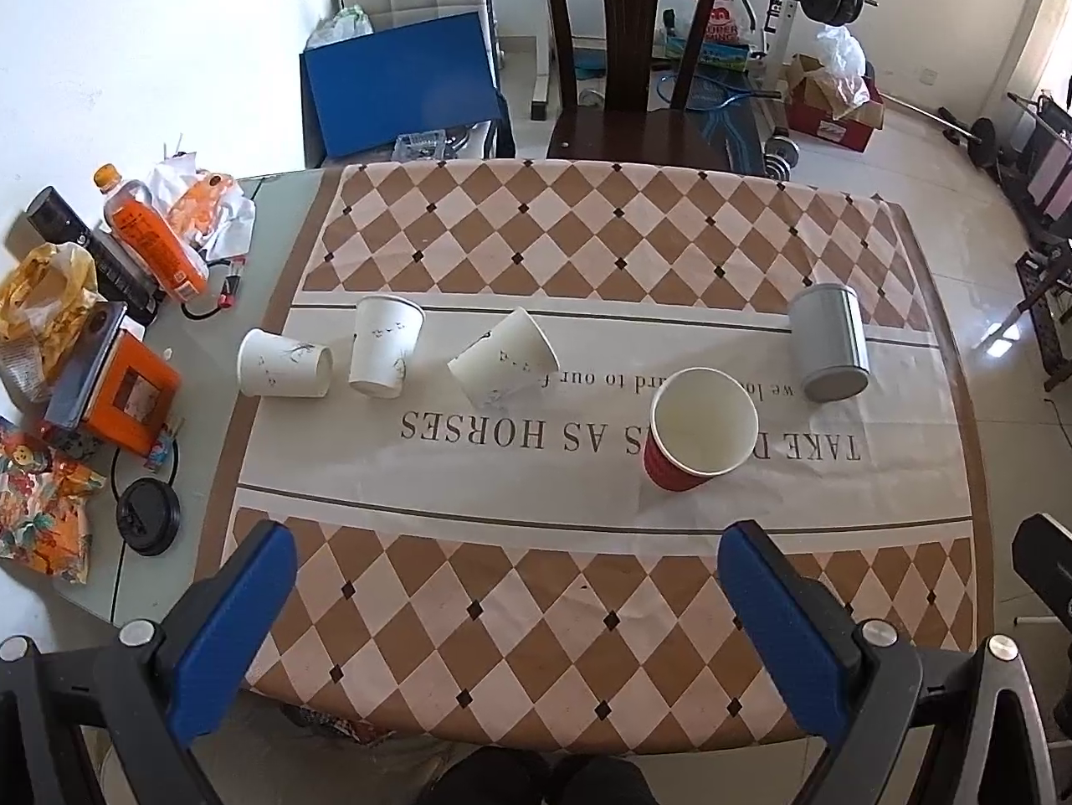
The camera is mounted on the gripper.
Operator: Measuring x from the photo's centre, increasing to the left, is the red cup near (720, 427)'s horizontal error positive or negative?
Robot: negative
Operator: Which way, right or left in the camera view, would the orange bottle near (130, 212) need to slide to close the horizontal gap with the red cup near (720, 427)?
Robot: right
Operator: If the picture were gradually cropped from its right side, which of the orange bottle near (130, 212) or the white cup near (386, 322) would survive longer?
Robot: the orange bottle
